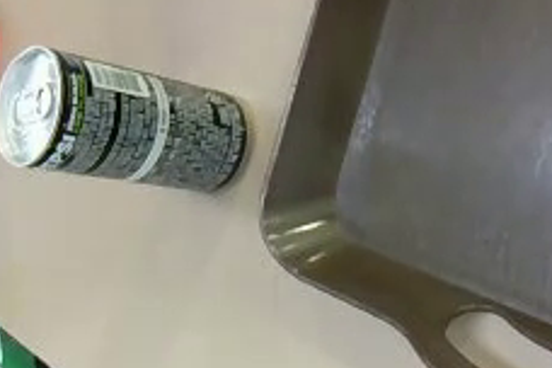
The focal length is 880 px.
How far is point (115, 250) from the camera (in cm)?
49.5
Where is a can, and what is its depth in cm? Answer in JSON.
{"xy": [76, 115], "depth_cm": 35.2}
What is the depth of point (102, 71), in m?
0.37
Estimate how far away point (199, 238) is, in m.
0.45
